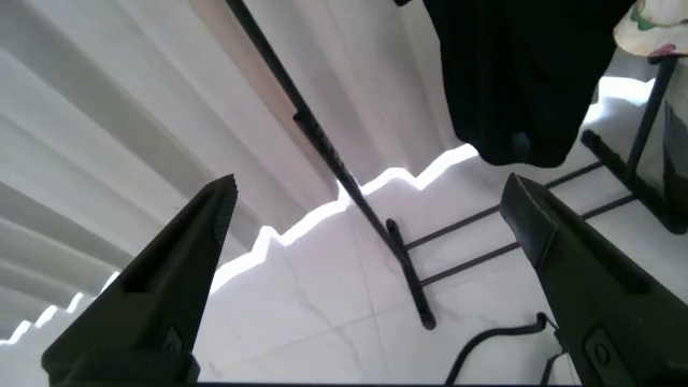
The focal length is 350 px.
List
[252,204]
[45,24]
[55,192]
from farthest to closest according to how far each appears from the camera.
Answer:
1. [252,204]
2. [55,192]
3. [45,24]

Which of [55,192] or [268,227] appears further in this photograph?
[268,227]

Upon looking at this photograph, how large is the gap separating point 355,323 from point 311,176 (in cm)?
53.1

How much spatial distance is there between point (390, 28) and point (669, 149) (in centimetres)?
74.7

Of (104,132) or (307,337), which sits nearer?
(104,132)

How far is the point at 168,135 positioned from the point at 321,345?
2.611 feet

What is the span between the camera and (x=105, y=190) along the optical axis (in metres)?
0.99

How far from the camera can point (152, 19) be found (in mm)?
809

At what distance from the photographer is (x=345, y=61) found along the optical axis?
95.3cm

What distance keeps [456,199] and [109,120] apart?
107.2 centimetres

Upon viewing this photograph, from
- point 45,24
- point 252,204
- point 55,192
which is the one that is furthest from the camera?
point 252,204

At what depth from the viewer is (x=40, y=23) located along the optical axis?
73.5 centimetres

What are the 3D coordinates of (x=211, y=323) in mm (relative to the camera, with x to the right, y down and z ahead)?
(-485, 487, 1326)

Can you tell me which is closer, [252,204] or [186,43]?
[186,43]

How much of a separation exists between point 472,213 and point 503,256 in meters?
0.18

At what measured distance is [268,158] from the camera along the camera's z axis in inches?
46.39

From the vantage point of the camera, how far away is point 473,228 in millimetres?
1143

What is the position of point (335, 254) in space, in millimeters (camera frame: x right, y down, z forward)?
(-11, 219, 1297)

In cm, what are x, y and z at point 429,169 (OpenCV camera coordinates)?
(33.9, -9.7, 131.1)

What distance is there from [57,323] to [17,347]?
220 mm

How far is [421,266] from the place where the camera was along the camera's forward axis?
3.774 ft

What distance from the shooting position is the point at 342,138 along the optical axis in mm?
1159

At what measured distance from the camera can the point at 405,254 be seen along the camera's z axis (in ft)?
3.85
